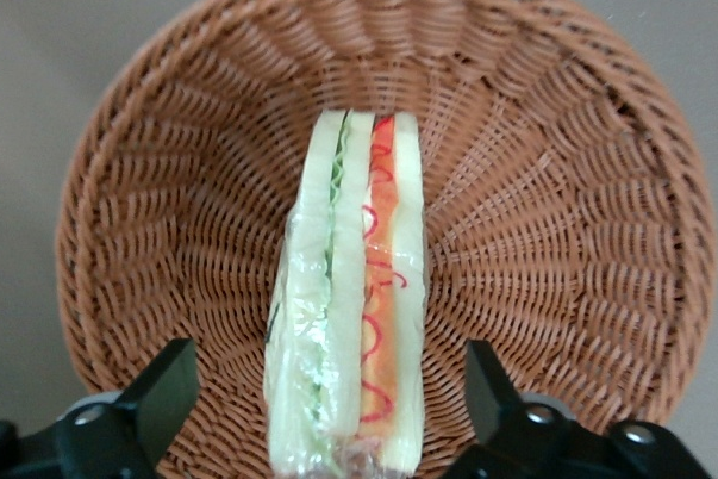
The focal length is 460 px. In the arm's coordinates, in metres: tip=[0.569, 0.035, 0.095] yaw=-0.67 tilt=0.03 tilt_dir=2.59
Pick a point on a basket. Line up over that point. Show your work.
Basket: at (556, 206)
Spot straight below the gripper: (334, 347)
Offset right in the image ≈ 0.109 m
Offset up in the image ≈ 0.034 m
Image right, in the arm's axes = (cos(yaw), sin(yaw)) = (cos(-0.67), sin(-0.67)) = (0.784, -0.621)
Image up, in the arm's axes = (-sin(yaw), cos(yaw)) = (0.621, 0.784)
Move = offset right × image right + offset up × image up = 0.109 × (0.784, -0.621) + 0.034 × (0.621, 0.784) = (0.107, -0.041) m
Goal = tip + move = (0.569, 0.035) + (0.107, -0.041) = (0.676, -0.006) m
Length of the move = √(0.107² + (-0.041)²) = 0.115 m
Lined up before moving (within 0.02 m)? 0.115 ≥ 0.02, so no
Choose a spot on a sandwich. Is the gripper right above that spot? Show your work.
Sandwich: at (348, 300)
Spot straight below the gripper: (334, 347)
Offset right in the image ≈ 0.006 m
Offset up in the image ≈ 0.017 m
Image right, in the arm's axes = (cos(yaw), sin(yaw)) = (cos(-0.67), sin(-0.67)) = (0.784, -0.621)
Image up, in the arm's axes = (-sin(yaw), cos(yaw)) = (0.621, 0.784)
Move = offset right × image right + offset up × image up = 0.006 × (0.784, -0.621) + 0.017 × (0.621, 0.784) = (0.015, 0.010) m
Goal = tip + move = (0.569, 0.035) + (0.015, 0.010) = (0.584, 0.045) m
Length of the move = √(0.015² + 0.010²) = 0.018 m
Lined up (within 0.02 m)? 0.018 < 0.02, so yes
